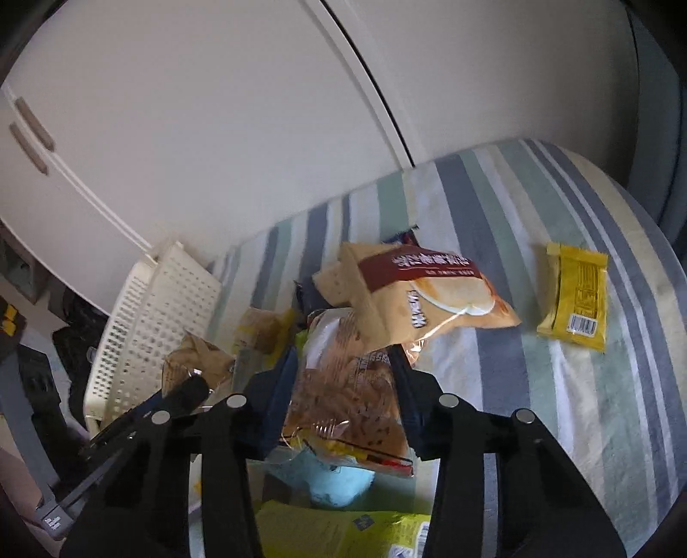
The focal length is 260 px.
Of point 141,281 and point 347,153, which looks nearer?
point 347,153

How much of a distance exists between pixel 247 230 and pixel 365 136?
18.6 cm

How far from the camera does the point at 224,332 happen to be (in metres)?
0.261

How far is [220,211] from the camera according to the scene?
29.4 centimetres

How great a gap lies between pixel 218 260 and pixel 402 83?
326mm

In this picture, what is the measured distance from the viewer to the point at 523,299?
5.34 inches

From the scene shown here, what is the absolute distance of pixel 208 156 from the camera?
0.233 m

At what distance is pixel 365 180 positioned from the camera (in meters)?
0.263

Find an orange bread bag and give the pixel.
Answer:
(421,296)

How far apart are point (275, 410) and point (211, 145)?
0.261 m

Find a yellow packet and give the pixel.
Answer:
[576,296]

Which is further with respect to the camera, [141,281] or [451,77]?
[141,281]

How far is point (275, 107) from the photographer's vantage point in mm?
198

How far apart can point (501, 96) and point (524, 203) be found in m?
0.114

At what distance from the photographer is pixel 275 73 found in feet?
0.558

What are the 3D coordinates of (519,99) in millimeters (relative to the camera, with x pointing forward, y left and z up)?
(165, -173, 178)

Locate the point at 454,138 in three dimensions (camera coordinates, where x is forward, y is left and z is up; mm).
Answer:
(215, -111, 142)

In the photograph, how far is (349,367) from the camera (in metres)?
0.113

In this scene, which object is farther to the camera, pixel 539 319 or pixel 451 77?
pixel 451 77
